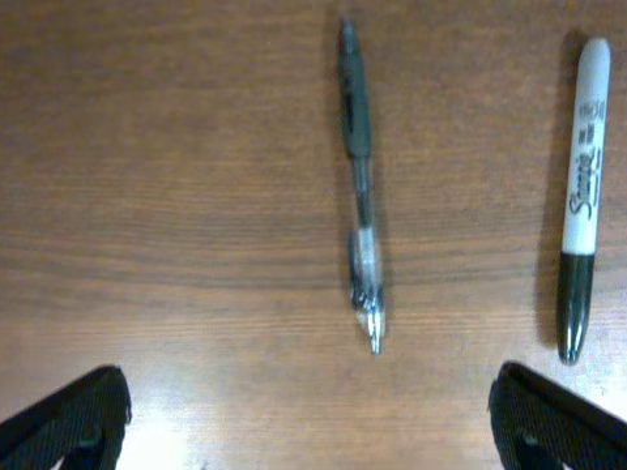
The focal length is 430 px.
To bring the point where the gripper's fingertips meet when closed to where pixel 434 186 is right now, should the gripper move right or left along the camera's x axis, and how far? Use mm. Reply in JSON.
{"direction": "right", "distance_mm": 54}

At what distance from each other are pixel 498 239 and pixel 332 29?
0.117 metres

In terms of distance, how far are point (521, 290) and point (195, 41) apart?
18.2cm

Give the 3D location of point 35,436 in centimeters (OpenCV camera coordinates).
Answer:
(-4.3, 3.1, 6.5)

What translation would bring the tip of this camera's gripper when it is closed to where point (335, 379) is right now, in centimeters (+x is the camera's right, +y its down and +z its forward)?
(1.1, 3.5, 10.7)

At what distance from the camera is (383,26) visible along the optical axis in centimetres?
17.8

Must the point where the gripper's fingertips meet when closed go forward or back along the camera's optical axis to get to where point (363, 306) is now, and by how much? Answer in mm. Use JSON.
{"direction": "forward", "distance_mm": 94}

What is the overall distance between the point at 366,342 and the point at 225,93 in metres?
0.130

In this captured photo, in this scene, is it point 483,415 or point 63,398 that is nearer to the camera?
point 63,398

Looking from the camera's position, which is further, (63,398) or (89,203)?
(89,203)

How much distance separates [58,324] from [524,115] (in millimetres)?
236

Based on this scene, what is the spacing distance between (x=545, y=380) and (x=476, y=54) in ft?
0.476

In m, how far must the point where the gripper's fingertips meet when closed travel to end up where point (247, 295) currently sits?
0.108

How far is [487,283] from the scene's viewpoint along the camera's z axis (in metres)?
0.192

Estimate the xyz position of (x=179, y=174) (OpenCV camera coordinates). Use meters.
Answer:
(-0.060, -0.027, 0.192)

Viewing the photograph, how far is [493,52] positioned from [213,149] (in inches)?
4.99

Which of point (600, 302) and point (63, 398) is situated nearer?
point (63, 398)

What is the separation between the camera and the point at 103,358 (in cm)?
20.7

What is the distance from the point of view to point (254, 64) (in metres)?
0.183

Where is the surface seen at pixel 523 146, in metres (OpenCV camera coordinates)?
(0.091, -0.038, 0.182)

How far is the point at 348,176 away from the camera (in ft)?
0.617

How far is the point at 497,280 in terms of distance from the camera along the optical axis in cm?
19.2

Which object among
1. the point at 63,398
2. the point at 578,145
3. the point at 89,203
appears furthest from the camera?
the point at 89,203

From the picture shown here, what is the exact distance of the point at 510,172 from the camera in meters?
0.184

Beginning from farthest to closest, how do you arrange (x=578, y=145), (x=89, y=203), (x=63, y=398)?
(x=89, y=203)
(x=578, y=145)
(x=63, y=398)

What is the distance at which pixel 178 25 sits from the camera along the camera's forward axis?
18.2cm

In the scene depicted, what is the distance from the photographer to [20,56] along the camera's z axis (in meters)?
0.188
